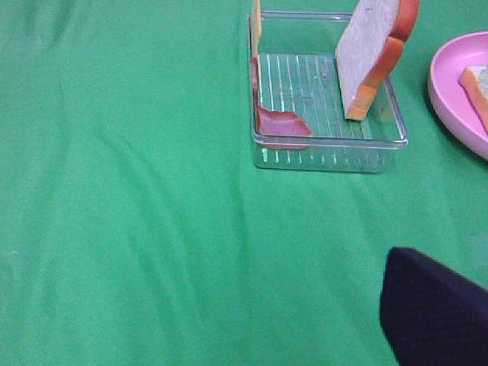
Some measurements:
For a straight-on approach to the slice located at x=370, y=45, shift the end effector 179 millimeters to the right and 8 millimeters up.
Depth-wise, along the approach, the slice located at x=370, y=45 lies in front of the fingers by 363 millimeters.
